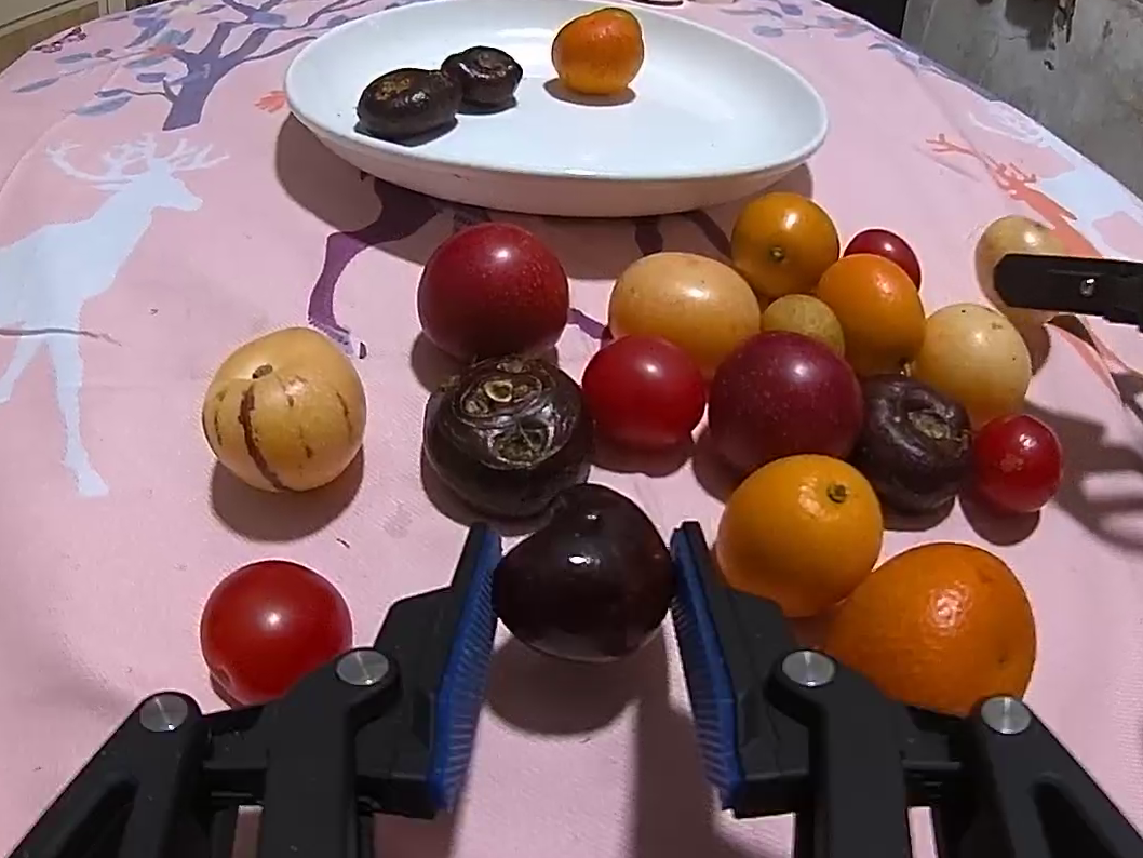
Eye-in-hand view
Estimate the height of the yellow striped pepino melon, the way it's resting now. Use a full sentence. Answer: The yellow striped pepino melon stands 30 mm high.
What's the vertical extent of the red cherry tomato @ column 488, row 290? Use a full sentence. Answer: In this pose, the height of the red cherry tomato @ column 488, row 290 is 32 mm.
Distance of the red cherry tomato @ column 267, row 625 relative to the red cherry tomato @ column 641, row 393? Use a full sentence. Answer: A string stretched from the red cherry tomato @ column 641, row 393 to the red cherry tomato @ column 267, row 625 would measure 98 mm.
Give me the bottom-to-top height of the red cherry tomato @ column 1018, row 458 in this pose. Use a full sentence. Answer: As it sits, the red cherry tomato @ column 1018, row 458 is 22 mm tall.
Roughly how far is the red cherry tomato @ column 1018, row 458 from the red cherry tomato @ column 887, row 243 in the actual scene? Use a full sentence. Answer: The direct distance between the red cherry tomato @ column 1018, row 458 and the red cherry tomato @ column 887, row 243 works out to 96 mm.
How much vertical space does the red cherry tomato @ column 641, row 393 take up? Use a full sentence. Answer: In this pose, the height of the red cherry tomato @ column 641, row 393 is 20 mm.
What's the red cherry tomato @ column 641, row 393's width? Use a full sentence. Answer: Edge to edge, the red cherry tomato @ column 641, row 393 spans 30 mm.
